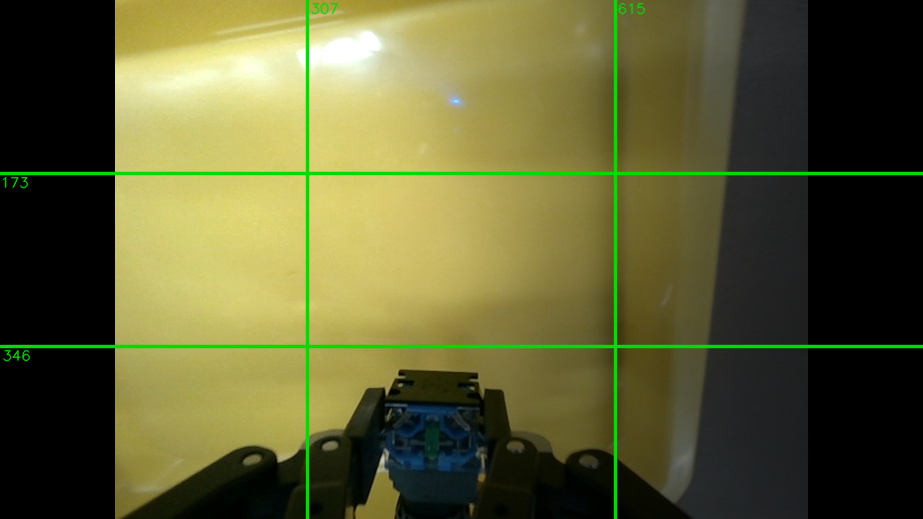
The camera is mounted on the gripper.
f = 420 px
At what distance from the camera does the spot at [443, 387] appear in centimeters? about 15.1 cm
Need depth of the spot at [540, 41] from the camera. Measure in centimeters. about 15.1 cm
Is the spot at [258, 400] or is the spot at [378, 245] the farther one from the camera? the spot at [258, 400]
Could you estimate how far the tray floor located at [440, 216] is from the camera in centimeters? about 17.6 cm
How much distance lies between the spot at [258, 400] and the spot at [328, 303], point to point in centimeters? about 7.2 cm
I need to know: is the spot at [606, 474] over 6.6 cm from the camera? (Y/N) Y
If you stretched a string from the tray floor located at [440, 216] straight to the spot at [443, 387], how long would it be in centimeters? about 6.9 cm
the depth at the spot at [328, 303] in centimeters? about 19.2 cm
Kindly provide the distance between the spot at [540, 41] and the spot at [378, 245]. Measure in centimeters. about 10.2 cm
